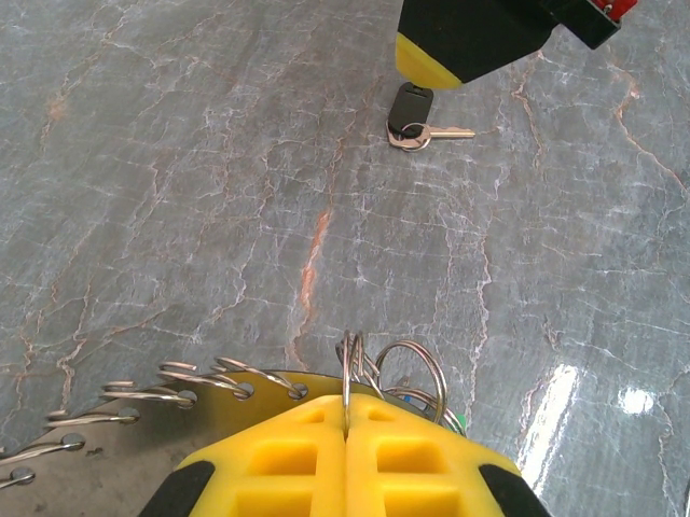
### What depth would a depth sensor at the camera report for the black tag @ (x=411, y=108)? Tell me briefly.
Approximately 24.6 cm.

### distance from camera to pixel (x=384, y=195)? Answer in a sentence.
It's 22.7 cm away.

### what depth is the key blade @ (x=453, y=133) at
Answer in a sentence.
It's roughly 25.1 cm from the lens.

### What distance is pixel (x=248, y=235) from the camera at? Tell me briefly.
21.0 cm, roughly.

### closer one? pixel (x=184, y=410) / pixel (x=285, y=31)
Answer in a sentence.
Pixel (x=184, y=410) is nearer.

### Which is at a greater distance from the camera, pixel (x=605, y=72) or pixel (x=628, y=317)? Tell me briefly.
pixel (x=605, y=72)

